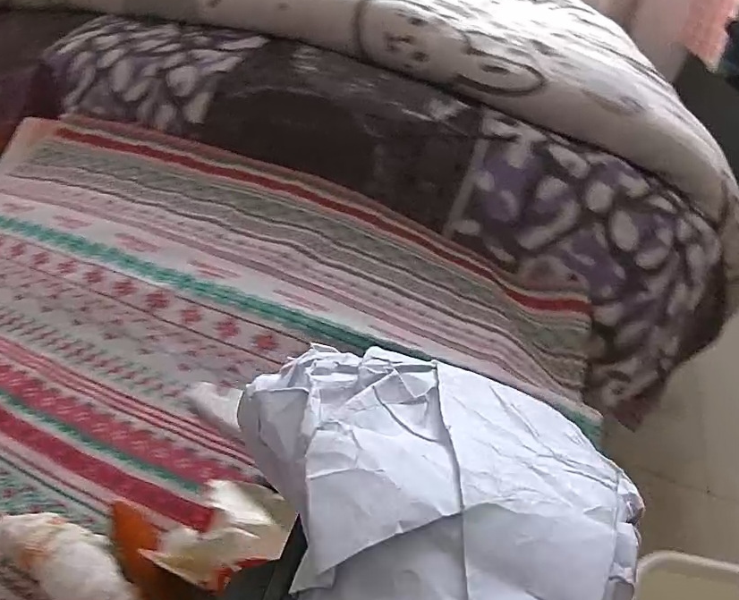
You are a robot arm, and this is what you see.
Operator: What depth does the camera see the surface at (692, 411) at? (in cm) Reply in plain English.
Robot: Roughly 78.6 cm.
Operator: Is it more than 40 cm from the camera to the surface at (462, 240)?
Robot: Yes.
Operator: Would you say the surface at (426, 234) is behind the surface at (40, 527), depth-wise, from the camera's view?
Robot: Yes.
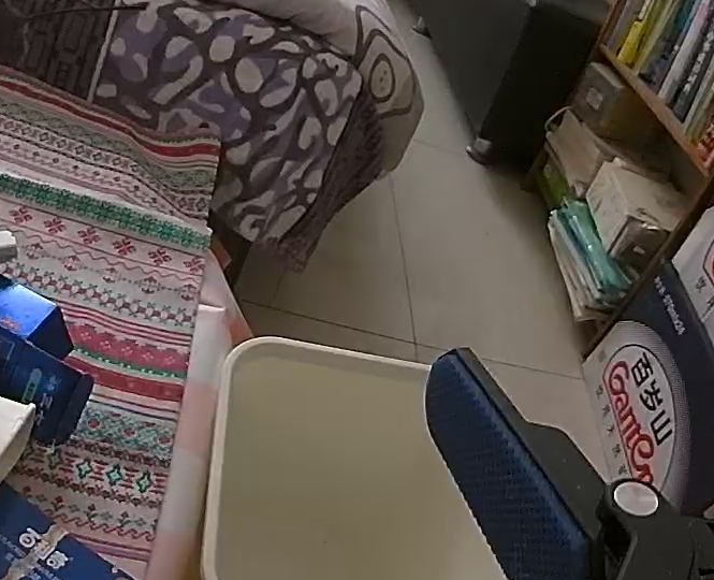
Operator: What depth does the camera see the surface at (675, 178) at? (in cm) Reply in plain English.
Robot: Roughly 123.9 cm.
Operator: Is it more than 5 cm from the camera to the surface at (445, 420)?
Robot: Yes.
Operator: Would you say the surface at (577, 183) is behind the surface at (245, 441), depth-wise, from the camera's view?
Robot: Yes.
